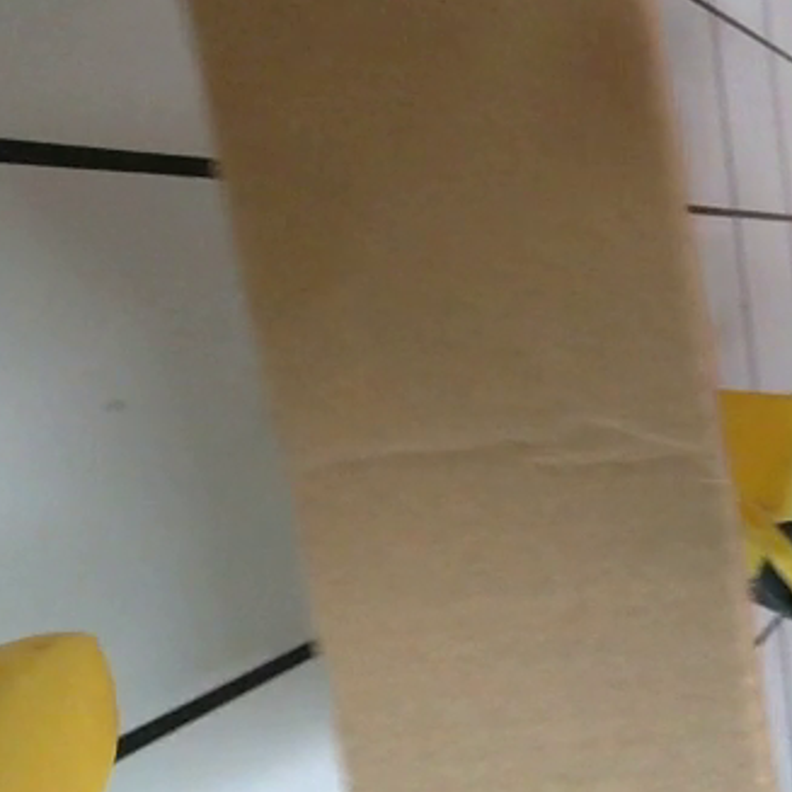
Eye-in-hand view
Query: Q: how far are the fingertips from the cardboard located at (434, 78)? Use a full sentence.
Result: The distance from the fingertips to the cardboard located at (434, 78) is 7.3 centimetres.
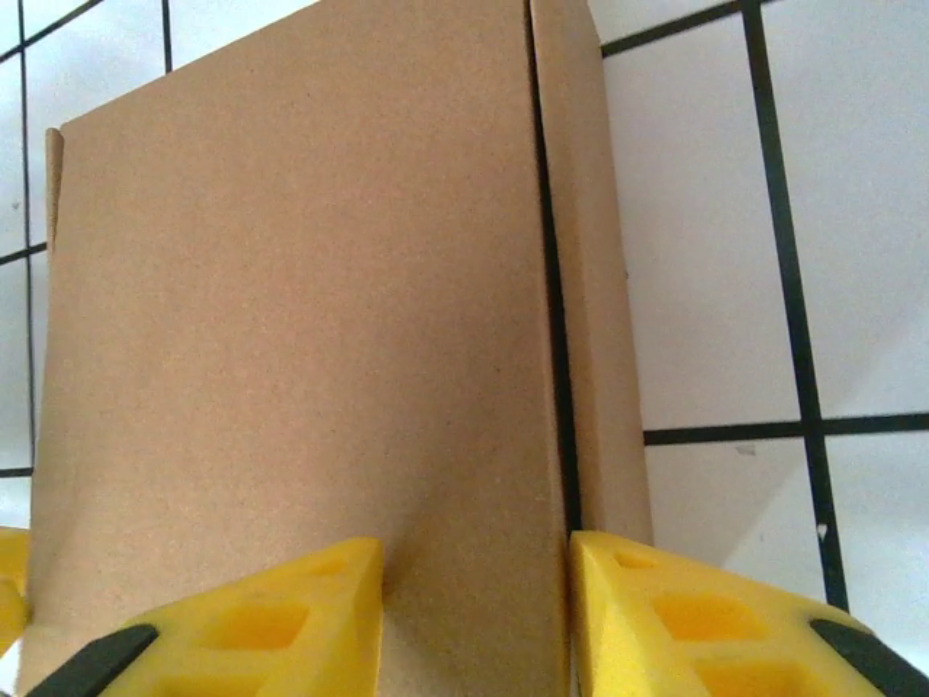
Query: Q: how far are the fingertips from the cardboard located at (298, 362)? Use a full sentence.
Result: The distance from the fingertips to the cardboard located at (298, 362) is 5.2 centimetres.
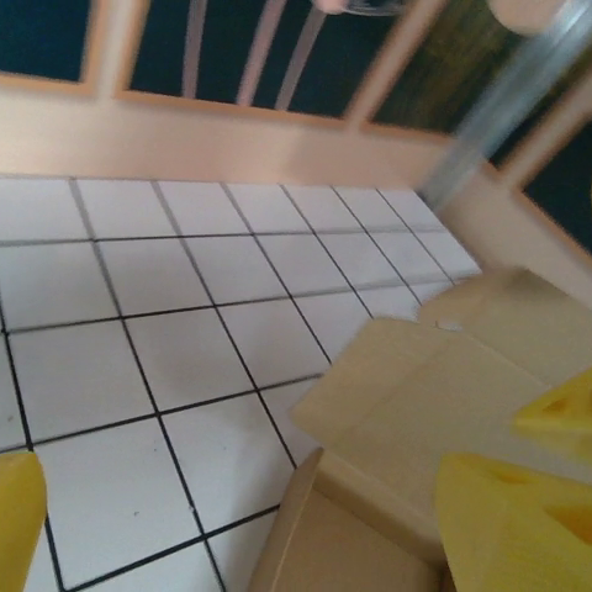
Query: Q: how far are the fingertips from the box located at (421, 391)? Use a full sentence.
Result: The distance from the fingertips to the box located at (421, 391) is 22.5 centimetres.
